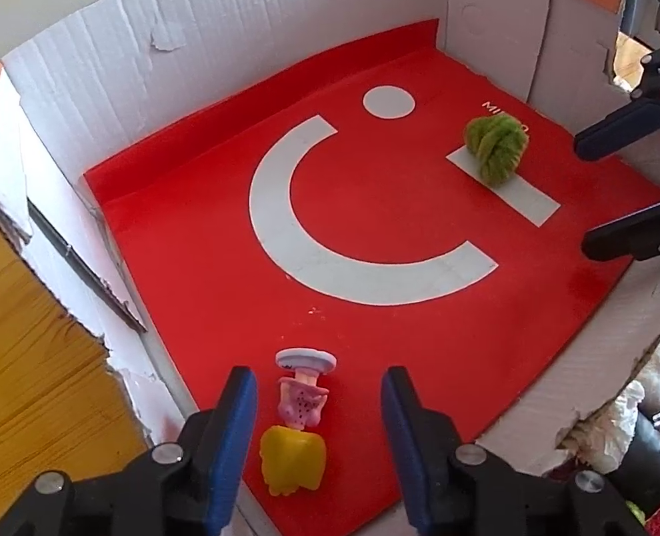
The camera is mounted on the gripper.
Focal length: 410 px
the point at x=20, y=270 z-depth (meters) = 0.192
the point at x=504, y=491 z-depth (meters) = 0.064
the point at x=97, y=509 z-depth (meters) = 0.061
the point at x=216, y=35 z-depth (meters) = 0.179
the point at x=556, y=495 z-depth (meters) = 0.066
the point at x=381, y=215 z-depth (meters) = 0.189
